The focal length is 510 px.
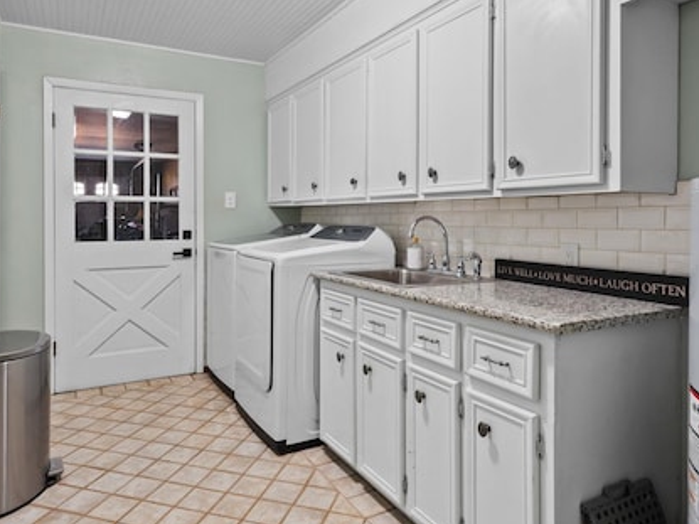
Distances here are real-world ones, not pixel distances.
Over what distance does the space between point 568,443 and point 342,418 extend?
47.9 inches

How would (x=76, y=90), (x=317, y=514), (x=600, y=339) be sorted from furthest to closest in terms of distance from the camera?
(x=76, y=90) → (x=317, y=514) → (x=600, y=339)

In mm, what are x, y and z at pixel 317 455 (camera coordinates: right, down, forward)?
(-168, 983, 2670)

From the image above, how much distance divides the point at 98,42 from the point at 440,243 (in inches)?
111

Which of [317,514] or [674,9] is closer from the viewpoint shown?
[674,9]

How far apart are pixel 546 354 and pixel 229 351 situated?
236 centimetres

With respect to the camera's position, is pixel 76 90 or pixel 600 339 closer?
pixel 600 339

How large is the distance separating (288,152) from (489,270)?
189 centimetres

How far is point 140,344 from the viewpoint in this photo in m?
3.79

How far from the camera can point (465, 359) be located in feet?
5.63

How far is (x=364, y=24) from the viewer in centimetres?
277

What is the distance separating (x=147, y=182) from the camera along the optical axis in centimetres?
376

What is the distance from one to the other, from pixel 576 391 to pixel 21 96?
3717 mm

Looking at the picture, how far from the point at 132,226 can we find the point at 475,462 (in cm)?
301

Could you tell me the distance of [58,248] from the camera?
11.5ft

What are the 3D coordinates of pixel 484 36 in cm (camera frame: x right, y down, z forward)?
(53, -90, 200)

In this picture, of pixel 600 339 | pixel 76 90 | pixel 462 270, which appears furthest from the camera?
pixel 76 90

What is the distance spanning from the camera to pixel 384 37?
2.64 meters

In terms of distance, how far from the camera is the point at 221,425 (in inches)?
119

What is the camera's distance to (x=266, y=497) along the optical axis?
226 cm

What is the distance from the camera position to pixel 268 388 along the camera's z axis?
272 centimetres

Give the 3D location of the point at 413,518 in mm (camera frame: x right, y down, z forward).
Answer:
(234, 948, 1974)

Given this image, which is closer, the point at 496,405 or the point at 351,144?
the point at 496,405
